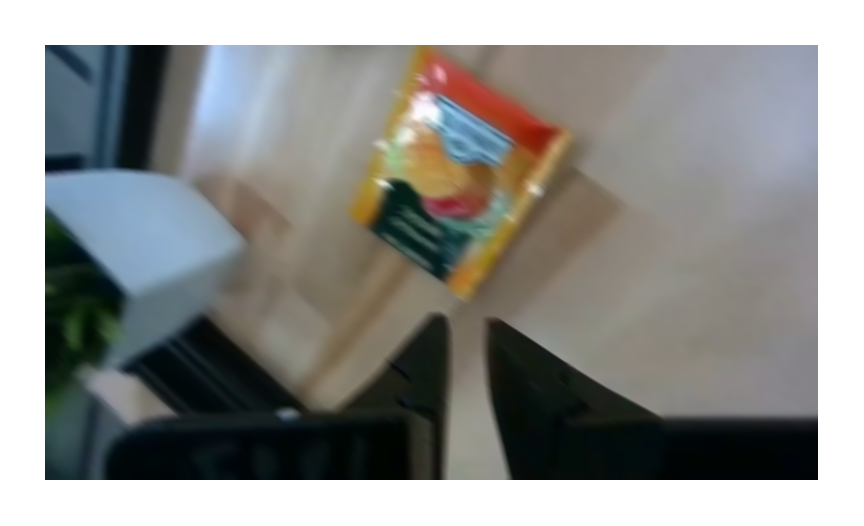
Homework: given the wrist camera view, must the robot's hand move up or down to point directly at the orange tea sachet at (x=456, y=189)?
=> up
